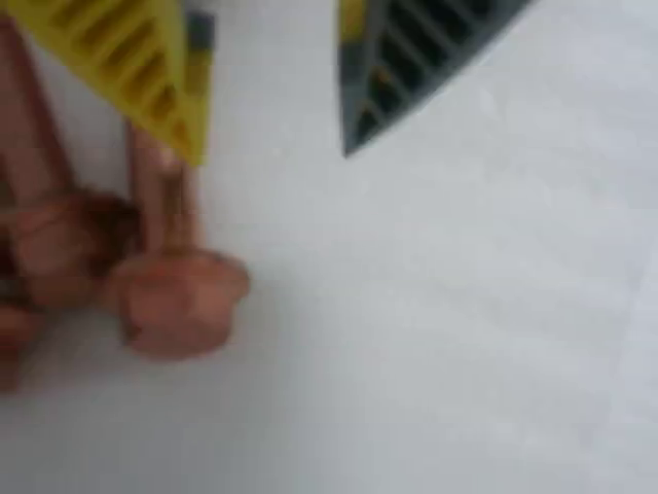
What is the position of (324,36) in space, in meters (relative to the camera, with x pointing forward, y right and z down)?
(0.163, -0.001, -0.074)

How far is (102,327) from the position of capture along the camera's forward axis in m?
0.175

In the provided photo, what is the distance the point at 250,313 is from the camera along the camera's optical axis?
17.3 cm

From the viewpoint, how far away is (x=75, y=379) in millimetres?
176

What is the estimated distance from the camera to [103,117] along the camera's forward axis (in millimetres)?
168

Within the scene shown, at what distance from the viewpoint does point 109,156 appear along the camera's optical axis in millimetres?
170

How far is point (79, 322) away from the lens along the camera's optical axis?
175 mm

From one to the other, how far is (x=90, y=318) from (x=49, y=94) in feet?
0.272

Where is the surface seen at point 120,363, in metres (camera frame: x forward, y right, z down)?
(0.175, -0.078, 0.044)

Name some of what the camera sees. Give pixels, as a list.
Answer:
- copper bolts (170,279)

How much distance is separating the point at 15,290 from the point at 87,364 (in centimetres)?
3.7

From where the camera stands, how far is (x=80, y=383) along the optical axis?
0.575ft

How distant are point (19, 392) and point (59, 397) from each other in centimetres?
1.7

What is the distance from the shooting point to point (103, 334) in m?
0.175

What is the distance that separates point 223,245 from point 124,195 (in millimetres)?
40
